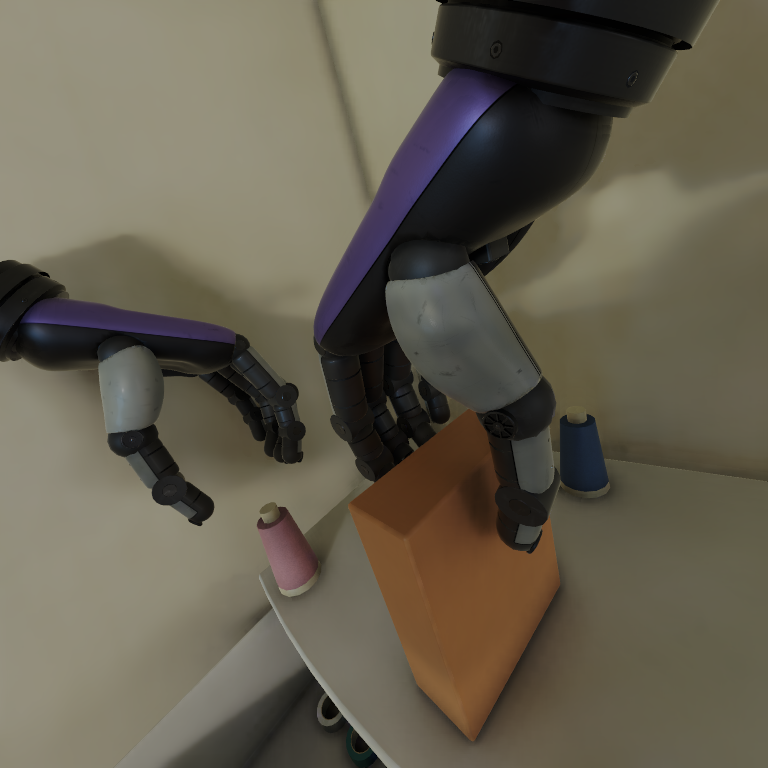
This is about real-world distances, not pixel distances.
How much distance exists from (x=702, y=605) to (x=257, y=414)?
0.514m

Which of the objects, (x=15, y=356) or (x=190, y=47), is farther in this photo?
(x=190, y=47)

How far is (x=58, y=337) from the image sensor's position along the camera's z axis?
284 mm

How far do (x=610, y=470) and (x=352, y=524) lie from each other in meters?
0.380

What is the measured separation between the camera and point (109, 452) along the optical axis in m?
0.451

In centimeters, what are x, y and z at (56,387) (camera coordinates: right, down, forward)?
(-41.0, 0.4, 41.4)

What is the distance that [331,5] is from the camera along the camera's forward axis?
584 mm

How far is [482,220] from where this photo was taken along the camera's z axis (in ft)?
0.436

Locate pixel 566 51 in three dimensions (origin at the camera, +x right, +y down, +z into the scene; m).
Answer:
(0.053, -0.097, 0.096)

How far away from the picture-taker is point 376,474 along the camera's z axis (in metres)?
0.286

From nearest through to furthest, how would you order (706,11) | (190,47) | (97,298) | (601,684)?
1. (706,11)
2. (601,684)
3. (97,298)
4. (190,47)

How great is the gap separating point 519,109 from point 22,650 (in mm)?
712

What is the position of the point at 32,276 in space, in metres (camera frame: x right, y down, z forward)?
(-0.311, -0.095, 0.293)

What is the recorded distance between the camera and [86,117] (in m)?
0.417

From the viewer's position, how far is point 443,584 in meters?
0.211

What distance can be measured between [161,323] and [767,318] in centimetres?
64.2

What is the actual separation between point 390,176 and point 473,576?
0.817 feet

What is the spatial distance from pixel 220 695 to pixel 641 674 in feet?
1.477

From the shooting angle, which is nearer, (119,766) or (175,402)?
(119,766)

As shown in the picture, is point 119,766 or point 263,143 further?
point 263,143

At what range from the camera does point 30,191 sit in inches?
15.35

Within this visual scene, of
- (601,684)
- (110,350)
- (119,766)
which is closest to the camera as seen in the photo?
(601,684)

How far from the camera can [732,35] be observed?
30.8cm
